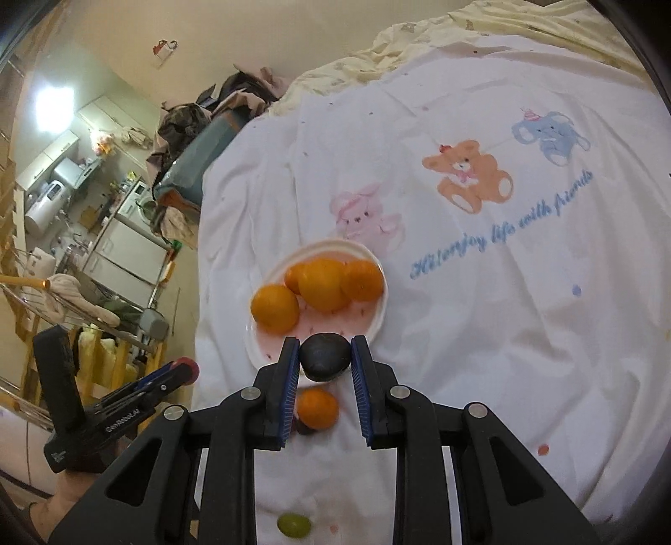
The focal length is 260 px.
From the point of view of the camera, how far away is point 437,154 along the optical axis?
321 mm

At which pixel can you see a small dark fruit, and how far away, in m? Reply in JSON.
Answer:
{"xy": [303, 426], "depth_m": 0.239}

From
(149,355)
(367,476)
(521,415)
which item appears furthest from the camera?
(149,355)

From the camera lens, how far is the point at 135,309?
6.178 ft

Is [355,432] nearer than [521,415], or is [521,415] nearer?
[521,415]

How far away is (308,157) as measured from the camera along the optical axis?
1.540 ft

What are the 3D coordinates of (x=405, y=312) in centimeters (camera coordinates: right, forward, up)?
(8.1, 25.3, -3.4)

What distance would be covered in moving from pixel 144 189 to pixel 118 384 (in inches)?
85.22

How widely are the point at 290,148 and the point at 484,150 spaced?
18.12 inches

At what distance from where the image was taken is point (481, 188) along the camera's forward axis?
0.856ft

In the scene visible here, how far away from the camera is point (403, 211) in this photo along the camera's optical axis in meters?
0.314

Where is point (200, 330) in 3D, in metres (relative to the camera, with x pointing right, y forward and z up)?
(-0.218, 0.407, -0.090)

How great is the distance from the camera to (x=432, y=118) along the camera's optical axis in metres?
0.358

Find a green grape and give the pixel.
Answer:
(295, 525)

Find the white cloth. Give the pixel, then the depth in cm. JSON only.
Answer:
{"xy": [482, 314], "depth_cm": 20.2}

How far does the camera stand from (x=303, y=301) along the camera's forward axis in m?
0.347

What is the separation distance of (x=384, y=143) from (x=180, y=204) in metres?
0.464

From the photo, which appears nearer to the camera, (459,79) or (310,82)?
(459,79)

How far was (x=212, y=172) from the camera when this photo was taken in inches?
22.46

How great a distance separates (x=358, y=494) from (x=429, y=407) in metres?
0.187
